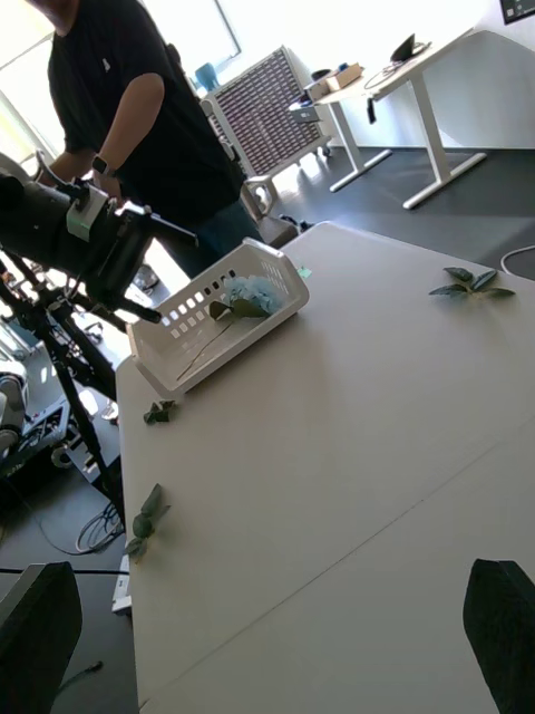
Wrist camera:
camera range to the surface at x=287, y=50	4066 millimetres
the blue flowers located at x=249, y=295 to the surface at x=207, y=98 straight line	3937 millimetres
